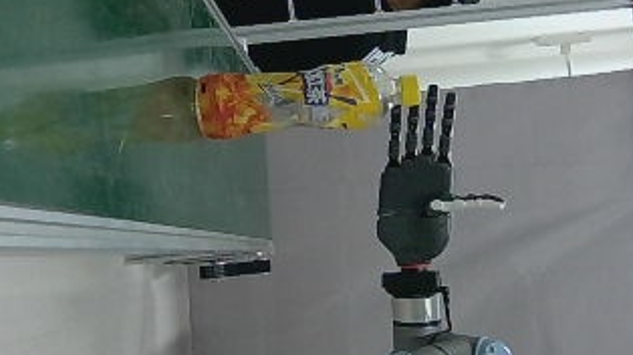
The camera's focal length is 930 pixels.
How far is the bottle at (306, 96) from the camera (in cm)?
101.9
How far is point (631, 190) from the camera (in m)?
1.739
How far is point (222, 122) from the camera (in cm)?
97.3
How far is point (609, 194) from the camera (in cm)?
174.2
